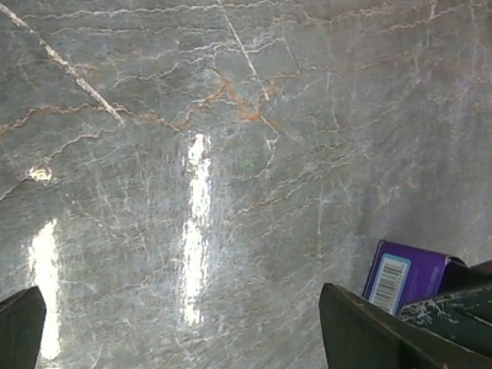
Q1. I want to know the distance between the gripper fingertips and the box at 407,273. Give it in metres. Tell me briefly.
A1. About 0.253 meters straight-line.

